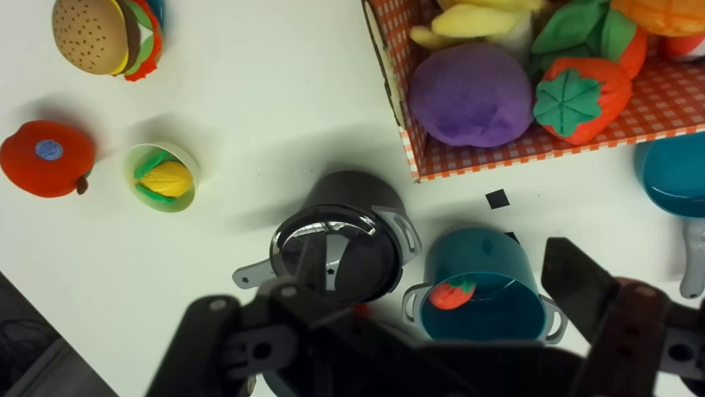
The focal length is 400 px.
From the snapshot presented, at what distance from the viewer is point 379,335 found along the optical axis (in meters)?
0.090

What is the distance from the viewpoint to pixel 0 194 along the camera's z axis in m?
0.518

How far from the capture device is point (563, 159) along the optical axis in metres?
0.373

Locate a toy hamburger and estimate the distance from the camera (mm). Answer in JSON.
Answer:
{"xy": [91, 36], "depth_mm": 313}

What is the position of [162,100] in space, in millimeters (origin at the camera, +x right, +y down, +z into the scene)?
(-195, -101, 410)

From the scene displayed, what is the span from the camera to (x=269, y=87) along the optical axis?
0.385 m

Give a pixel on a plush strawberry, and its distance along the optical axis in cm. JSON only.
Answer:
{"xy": [584, 101], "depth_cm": 23.9}

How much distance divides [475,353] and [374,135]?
0.314 metres

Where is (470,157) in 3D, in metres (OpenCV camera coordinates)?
(0.083, -0.030, 0.290)

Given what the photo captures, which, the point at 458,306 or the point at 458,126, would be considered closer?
the point at 458,126

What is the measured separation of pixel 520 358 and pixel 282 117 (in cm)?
34.6

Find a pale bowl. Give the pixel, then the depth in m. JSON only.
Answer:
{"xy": [184, 157], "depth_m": 0.409}

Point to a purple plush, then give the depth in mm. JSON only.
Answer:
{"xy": [470, 97], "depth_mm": 248}

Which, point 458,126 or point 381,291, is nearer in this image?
point 458,126

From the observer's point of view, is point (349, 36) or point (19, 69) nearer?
point (349, 36)

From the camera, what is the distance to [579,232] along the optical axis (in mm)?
410

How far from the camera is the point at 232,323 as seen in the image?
0.336ft

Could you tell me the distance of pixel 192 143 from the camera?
43.1 centimetres

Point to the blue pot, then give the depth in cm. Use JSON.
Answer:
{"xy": [476, 253], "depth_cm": 38.1}

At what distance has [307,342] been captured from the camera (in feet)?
0.322

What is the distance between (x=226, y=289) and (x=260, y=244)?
3.97 inches

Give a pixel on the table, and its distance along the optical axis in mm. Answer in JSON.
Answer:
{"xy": [264, 100], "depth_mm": 392}

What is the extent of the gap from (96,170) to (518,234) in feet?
1.574
